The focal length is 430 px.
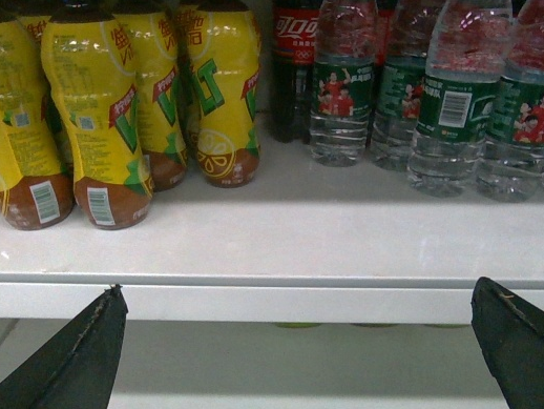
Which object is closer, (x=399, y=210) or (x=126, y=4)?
(x=126, y=4)

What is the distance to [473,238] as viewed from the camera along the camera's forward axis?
372 mm

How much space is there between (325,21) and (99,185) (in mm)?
270

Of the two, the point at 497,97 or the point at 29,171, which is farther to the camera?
the point at 497,97

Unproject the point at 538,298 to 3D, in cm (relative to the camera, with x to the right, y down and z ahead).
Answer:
(20.2, 7.1, 32.4)

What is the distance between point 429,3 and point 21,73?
358mm

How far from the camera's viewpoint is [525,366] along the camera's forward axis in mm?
85

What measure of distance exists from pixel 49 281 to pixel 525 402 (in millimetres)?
325

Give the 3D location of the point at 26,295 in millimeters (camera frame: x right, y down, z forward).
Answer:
(-188, 70, 313)

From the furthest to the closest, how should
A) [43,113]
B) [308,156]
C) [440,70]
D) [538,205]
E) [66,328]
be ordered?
1. [308,156]
2. [538,205]
3. [440,70]
4. [43,113]
5. [66,328]

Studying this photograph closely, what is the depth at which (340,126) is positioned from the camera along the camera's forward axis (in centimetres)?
46.4

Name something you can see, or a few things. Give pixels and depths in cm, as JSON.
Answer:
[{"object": "white shelf", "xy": [260, 242], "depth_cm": 36.1}]

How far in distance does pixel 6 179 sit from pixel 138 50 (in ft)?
0.500

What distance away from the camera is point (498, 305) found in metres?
0.092

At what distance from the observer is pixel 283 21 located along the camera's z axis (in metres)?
0.476

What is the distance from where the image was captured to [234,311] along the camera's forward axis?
0.322 m

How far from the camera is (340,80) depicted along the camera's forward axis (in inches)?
17.29

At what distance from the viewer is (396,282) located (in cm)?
32.5
